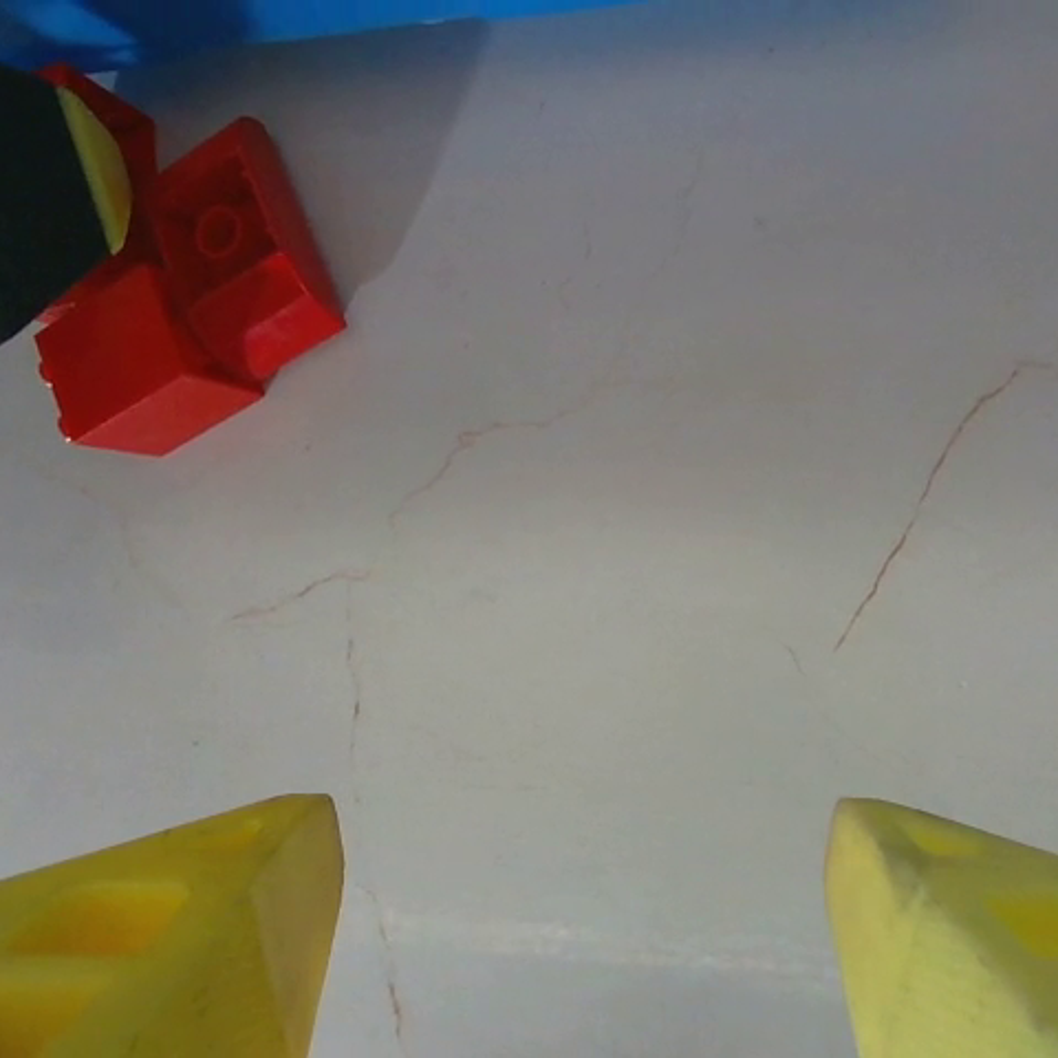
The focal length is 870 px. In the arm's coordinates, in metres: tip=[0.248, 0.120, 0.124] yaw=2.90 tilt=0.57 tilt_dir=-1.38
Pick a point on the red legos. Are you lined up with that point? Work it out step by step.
Red legos: pixel (206, 289)
Spot straight below the gripper: (709, 696)
Gap right in the picture ≈ -0.124 m
Gap up in the picture ≈ 0.099 m
Picture right, in the arm's axes = (cos(yaw), sin(yaw)) = (cos(2.90), sin(2.90)) = (-0.971, 0.239)
Picture up, in the arm's axes = (-sin(yaw), cos(yaw)) = (-0.239, -0.971)
Move = gap right × picture right + gap up × picture up = -0.124 × (-0.971, 0.239) + 0.099 × (-0.239, -0.971) = (0.097, -0.126) m
Goal = tip + move = (0.248, 0.120) + (0.097, -0.126) = (0.345, -0.006) m
Length of the move = √(0.097² + (-0.126)²) = 0.159 m
Lined up (within 0.02 m)? 0.159 ≥ 0.02, so no
